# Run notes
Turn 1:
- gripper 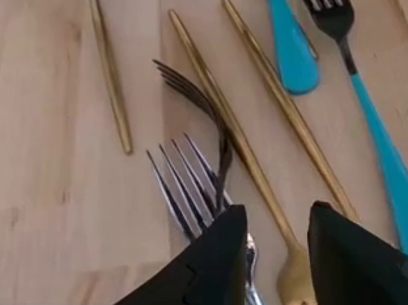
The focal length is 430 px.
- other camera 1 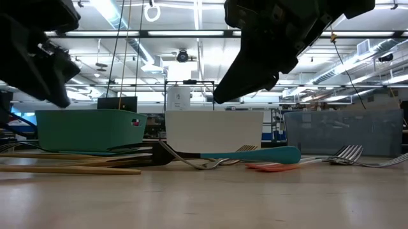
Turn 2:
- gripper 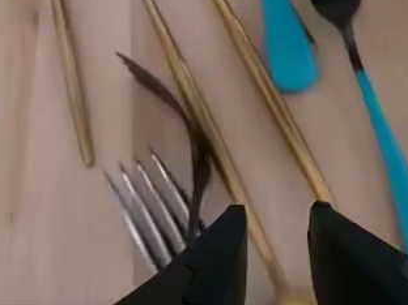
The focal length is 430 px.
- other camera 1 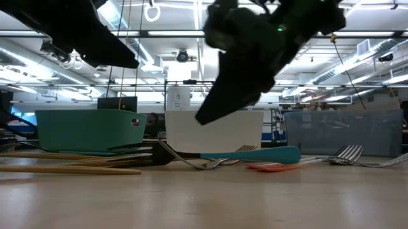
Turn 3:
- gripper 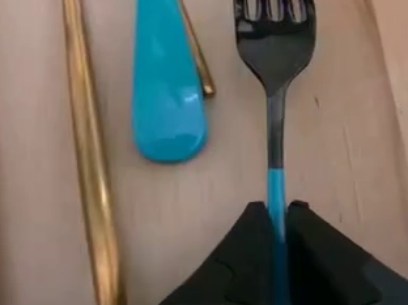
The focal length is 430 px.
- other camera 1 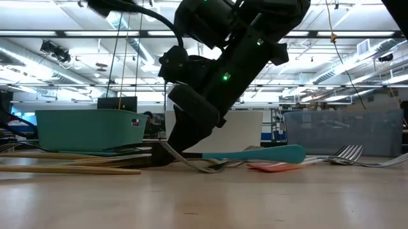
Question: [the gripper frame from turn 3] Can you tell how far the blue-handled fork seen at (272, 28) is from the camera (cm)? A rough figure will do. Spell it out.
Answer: Eleven centimetres.

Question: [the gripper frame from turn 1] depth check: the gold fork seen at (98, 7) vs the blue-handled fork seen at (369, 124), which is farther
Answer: The gold fork.

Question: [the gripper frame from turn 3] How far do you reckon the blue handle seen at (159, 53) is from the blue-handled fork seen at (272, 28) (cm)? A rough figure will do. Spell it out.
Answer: Three centimetres.

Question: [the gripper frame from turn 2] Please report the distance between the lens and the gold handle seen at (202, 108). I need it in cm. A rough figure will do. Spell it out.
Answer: Eighteen centimetres.

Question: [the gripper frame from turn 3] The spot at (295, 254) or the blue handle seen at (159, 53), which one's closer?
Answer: The spot at (295, 254).

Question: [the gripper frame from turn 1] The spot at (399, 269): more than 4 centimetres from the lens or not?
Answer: Yes.

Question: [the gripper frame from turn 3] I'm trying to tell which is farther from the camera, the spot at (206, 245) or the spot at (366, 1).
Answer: The spot at (366, 1).

